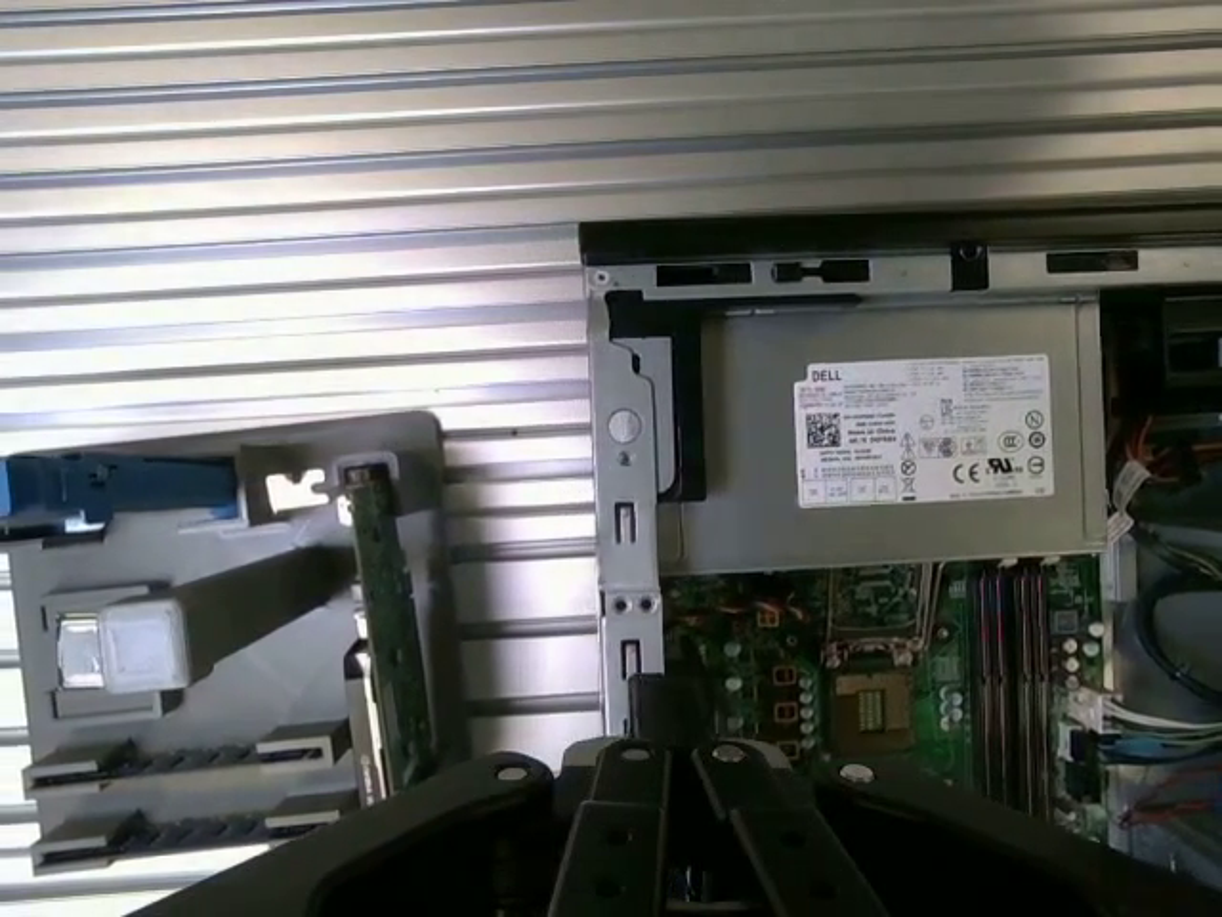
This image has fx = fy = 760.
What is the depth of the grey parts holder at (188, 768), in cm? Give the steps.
Actual span ≈ 21.4 cm
Opposite edges: (24, 664), (453, 616)
Span in pixels = √((453 − 24)² + (664 − 616)²) = 432 px
Distance = focal length × actual span ÷ span in pixels = 760 × 21.4 ÷ 432 = 37.6 cm
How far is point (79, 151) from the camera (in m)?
0.374
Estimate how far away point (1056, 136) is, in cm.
37.3
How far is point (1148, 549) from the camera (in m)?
0.349
